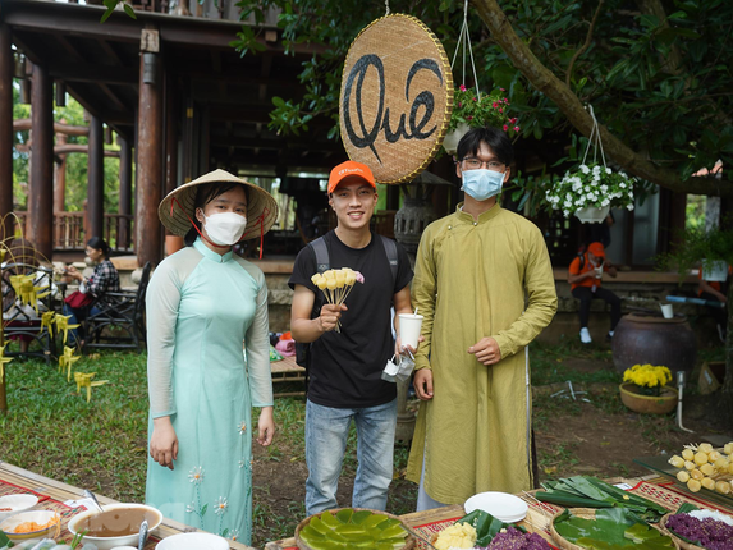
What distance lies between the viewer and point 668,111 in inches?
160

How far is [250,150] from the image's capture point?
18.6m

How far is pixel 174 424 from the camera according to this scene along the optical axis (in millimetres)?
2250

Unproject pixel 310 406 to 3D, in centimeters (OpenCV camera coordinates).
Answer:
(-26, 61, 267)

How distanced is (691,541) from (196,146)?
37.9ft

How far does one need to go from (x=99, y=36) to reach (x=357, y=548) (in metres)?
8.85

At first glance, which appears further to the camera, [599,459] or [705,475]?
[599,459]

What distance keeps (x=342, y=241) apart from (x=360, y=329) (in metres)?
0.41

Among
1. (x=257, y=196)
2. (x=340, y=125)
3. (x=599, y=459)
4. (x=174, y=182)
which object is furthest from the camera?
(x=174, y=182)

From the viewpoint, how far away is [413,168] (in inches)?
108

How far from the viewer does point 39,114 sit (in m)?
9.79

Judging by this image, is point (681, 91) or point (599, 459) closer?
point (681, 91)

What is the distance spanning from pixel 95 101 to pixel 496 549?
14.1 metres

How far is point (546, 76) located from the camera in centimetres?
334

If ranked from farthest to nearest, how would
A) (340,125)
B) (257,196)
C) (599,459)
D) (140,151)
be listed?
1. (140,151)
2. (599,459)
3. (340,125)
4. (257,196)

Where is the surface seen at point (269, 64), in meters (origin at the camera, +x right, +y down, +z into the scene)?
(-1.54, -3.33, 9.08)

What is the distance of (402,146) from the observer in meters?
2.81

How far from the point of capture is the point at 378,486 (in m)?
2.70

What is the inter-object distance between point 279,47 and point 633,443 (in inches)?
271

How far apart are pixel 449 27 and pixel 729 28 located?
1889 millimetres

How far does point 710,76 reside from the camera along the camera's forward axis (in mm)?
4671

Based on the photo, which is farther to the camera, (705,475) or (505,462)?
(505,462)

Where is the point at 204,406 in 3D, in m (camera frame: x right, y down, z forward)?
(-0.64, 0.52, 2.26)
